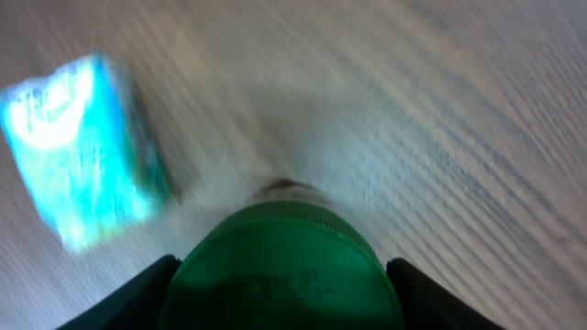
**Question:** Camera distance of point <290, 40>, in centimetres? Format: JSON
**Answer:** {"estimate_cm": 16.1}

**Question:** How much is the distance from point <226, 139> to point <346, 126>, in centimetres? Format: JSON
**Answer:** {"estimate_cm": 6.6}

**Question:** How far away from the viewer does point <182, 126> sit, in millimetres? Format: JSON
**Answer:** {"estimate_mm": 159}

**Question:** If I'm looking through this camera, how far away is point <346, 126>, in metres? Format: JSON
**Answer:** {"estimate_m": 0.163}

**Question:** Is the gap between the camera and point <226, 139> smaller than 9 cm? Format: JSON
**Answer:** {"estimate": false}

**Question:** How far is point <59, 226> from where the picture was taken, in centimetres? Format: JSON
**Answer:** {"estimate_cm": 13.0}

